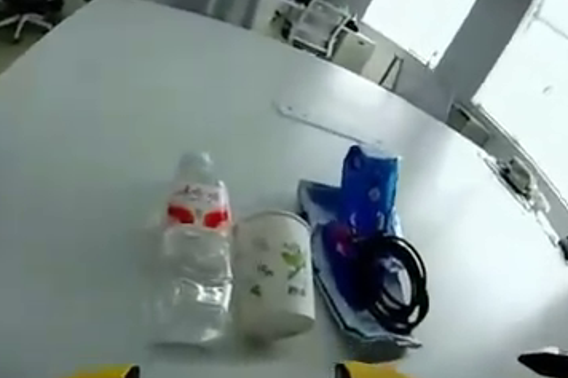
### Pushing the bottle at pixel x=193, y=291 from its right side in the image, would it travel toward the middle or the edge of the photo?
The edge.

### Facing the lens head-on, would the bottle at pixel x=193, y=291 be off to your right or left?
Right.

